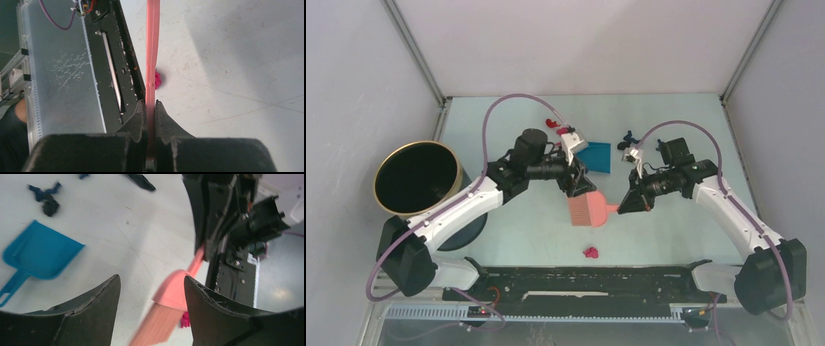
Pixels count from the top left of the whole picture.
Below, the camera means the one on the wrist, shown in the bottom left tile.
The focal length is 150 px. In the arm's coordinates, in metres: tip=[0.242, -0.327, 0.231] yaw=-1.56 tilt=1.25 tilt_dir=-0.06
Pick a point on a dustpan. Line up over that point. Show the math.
Dustpan: pixel (39, 254)
Where the gripper would land: (131, 301)
Offset right in the picture ~ -0.206 m
Offset up in the picture ~ 0.096 m
Picture right, in the arm's axes = (cos(yaw), sin(yaw)) = (cos(-1.56), sin(-1.56)) = (0.011, -1.000)
Picture up, in the arm's axes = (-sin(yaw), cos(yaw)) = (1.000, 0.011)
Move = offset right * picture right + offset up * picture up = -0.206 * (0.011, -1.000) + 0.096 * (1.000, 0.011) = (0.094, 0.207) m
Target = tip + move = (0.242, -0.327) + (0.094, 0.207) = (0.336, -0.120) m
Length of the move = sqrt(0.094**2 + 0.207**2) = 0.227 m
Lined up before the move (within 0.02 m)? 0.227 >= 0.02, so no
